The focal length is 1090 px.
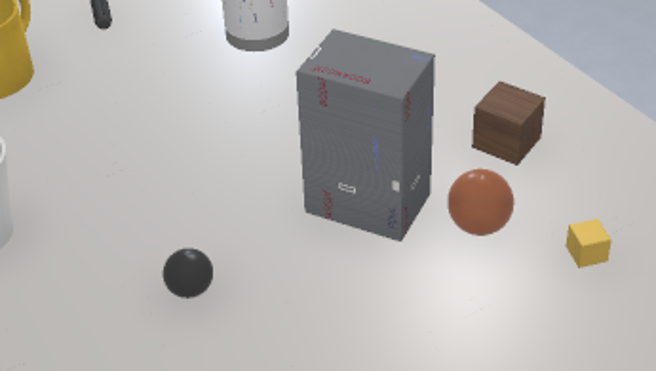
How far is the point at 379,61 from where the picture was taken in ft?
2.854

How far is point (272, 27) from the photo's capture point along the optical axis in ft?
3.740

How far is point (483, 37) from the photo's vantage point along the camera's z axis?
1161 millimetres

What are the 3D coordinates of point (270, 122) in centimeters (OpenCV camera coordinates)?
(-5.5, -6.1, 106.3)

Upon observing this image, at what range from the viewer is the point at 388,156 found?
34.53 inches

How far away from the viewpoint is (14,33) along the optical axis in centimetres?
108.2

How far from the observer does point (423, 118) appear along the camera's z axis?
0.894 m

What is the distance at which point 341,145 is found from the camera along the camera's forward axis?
0.893 metres

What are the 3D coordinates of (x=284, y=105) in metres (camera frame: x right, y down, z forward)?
(-0.043, -0.079, 1.083)

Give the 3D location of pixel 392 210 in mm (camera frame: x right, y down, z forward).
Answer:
(54, 20, 914)

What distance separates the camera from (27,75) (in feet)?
3.675

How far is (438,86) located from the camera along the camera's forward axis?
1.098 meters
